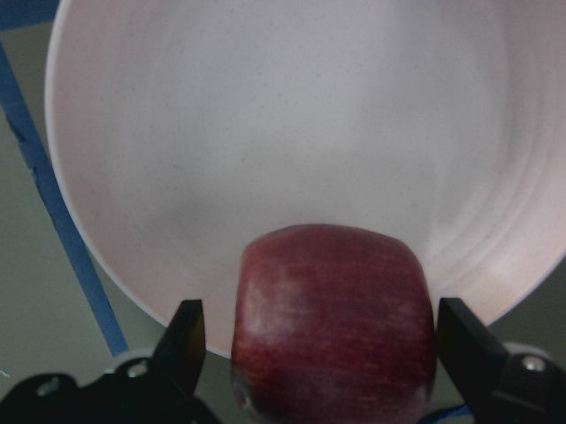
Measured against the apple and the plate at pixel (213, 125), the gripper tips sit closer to the apple.
